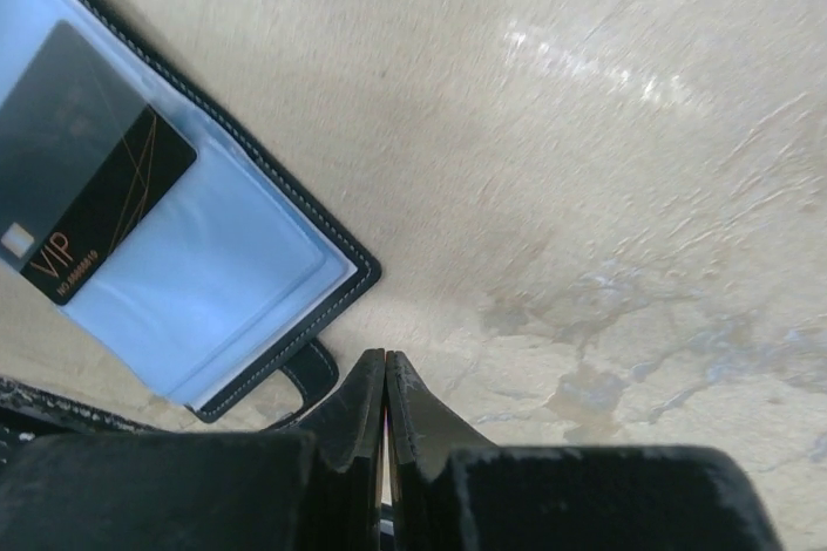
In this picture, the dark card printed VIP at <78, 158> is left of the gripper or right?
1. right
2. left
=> 2
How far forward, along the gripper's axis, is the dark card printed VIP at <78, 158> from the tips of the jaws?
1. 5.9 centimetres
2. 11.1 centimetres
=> 1
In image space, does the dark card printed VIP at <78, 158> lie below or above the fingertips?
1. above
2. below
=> 1
